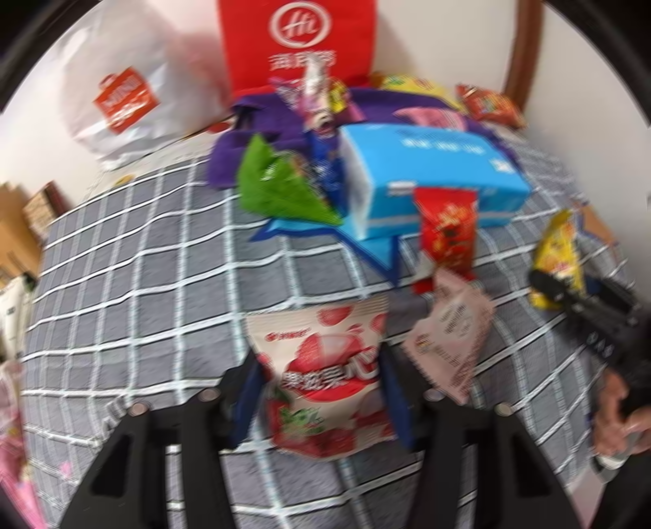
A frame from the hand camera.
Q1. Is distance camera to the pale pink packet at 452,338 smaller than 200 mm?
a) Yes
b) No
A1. a)

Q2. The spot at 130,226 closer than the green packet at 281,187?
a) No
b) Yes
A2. a)

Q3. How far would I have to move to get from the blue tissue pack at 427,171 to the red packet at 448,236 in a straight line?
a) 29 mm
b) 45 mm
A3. b)

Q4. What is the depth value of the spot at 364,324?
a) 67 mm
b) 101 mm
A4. b)

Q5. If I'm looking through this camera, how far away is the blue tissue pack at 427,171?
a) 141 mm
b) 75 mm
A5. a)

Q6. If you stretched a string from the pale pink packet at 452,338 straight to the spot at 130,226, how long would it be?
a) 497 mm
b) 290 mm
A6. b)

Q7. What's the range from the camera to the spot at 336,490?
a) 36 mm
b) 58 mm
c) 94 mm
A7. c)

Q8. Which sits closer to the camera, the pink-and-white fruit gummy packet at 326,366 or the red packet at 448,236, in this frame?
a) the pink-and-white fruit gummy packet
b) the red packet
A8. a)

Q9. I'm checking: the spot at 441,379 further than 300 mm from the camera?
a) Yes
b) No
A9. b)

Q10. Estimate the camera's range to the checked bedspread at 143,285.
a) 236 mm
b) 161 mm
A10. b)

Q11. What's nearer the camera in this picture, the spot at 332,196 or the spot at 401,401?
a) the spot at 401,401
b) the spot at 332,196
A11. a)

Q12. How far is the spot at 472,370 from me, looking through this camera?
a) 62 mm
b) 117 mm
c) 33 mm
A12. b)

